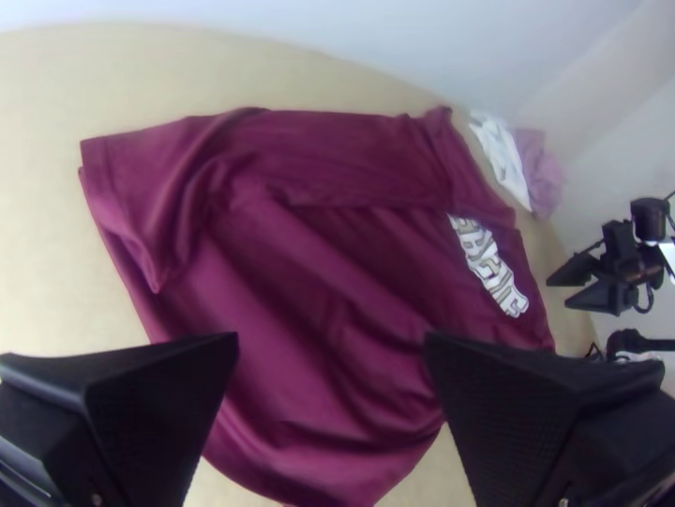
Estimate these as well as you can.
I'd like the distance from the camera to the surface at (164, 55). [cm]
about 29.9 cm
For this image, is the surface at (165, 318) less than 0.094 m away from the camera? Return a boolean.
false
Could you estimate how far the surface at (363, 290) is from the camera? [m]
about 0.274 m
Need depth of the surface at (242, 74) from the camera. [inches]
about 13.8 in
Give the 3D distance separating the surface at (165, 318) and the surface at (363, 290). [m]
about 0.161 m
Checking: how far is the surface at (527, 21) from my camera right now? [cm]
about 60.2 cm
